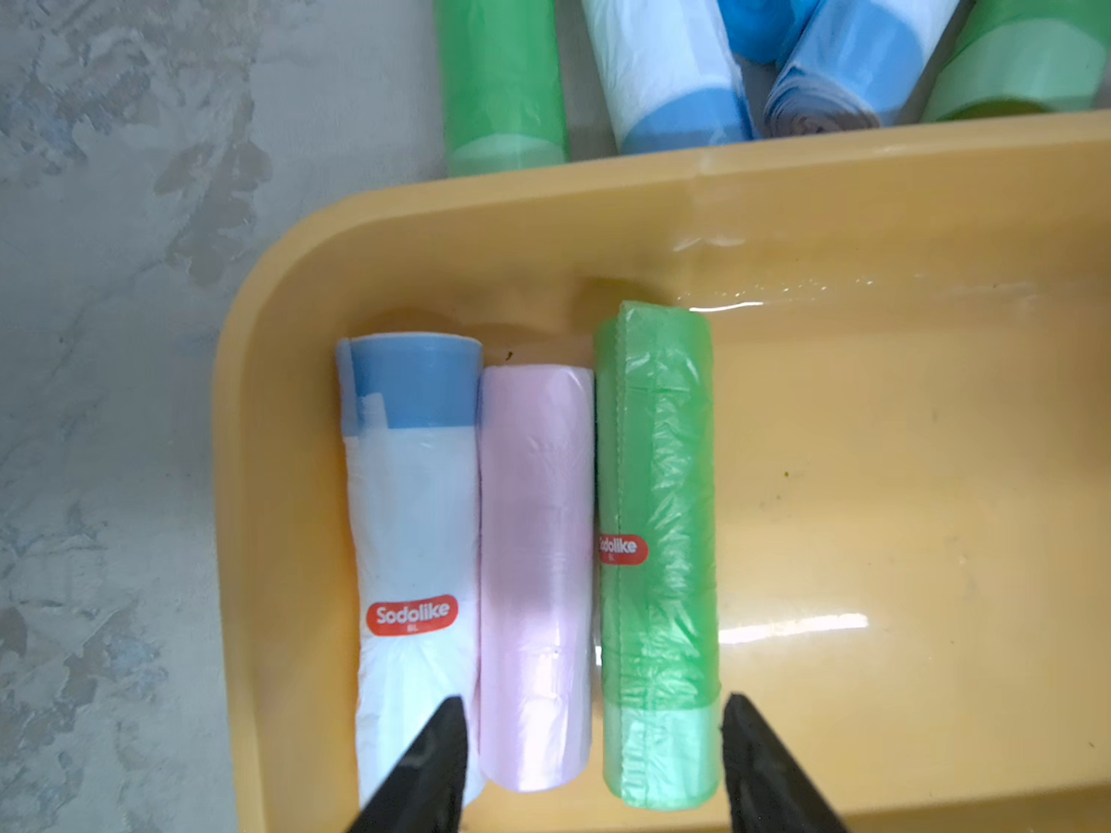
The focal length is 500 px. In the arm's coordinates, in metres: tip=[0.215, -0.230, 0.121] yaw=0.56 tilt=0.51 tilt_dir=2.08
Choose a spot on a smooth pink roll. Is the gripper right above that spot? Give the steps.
Smooth pink roll: pixel (535, 580)
Where the gripper would land: (592, 602)
Gap right in the picture ≈ -0.019 m
Gap up in the picture ≈ 0.007 m
Picture right, in the arm's axes = (cos(yaw), sin(yaw)) = (cos(0.56), sin(0.56)) = (0.847, 0.531)
Picture up, in the arm's axes = (-sin(yaw), cos(yaw)) = (-0.531, 0.847)
Move = gap right × picture right + gap up × picture up = -0.019 × (0.847, 0.531) + 0.007 × (-0.531, 0.847) = (-0.020, -0.004) m
Target = tip + move = (0.215, -0.230) + (-0.020, -0.004) = (0.195, -0.234) m
Length of the move = √((-0.020)² + (-0.004)²) = 0.02040 m
Lined up (within 0.02 m)? 0.02040 ≥ 0.02, so no
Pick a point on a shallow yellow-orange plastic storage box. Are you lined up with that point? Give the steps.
Shallow yellow-orange plastic storage box: pixel (241, 542)
Where the gripper would land: (592, 602)
Gap right in the picture ≈ -0.091 m
Gap up in the picture ≈ 0.025 m
Picture right, in the arm's axes = (cos(yaw), sin(yaw)) = (cos(0.56), sin(0.56)) = (0.847, 0.531)
Picture up, in the arm's axes = (-sin(yaw), cos(yaw)) = (-0.531, 0.847)
Move = gap right × picture right + gap up × picture up = -0.091 × (0.847, 0.531) + 0.025 × (-0.531, 0.847) = (-0.090, -0.027) m
Target = tip + move = (0.215, -0.230) + (-0.090, -0.027) = (0.125, -0.257) m
Length of the move = √((-0.090)² + (-0.027)²) = 0.094 m
Lined up (within 0.02 m)? 0.094 ≥ 0.02, so no
